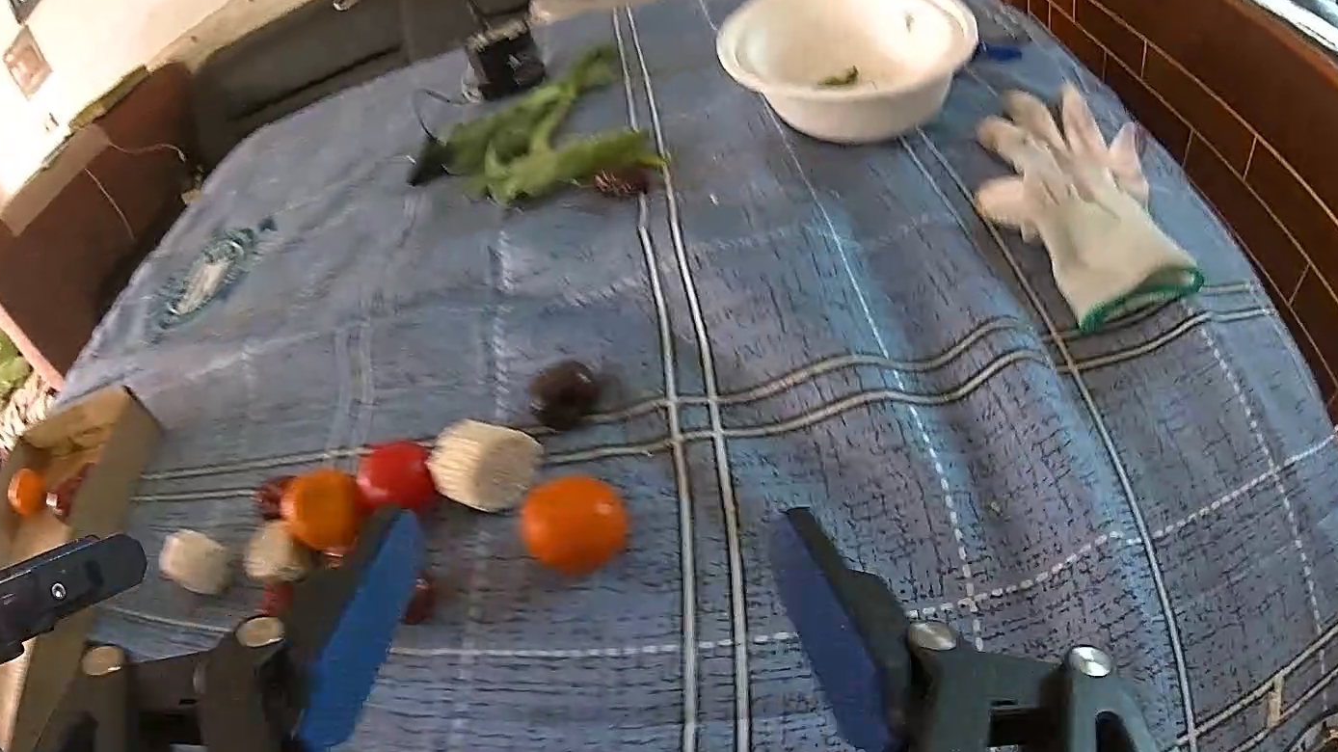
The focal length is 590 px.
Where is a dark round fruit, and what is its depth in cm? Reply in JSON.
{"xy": [566, 389], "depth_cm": 21.5}
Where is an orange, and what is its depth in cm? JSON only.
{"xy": [572, 519], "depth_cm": 17.2}
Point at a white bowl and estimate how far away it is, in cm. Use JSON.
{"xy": [893, 27], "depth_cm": 29.0}
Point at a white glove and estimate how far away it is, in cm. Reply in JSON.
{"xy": [1075, 197], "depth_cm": 18.3}
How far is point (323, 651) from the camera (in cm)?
6.8
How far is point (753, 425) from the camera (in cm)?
19.8
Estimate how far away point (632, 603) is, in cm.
17.1
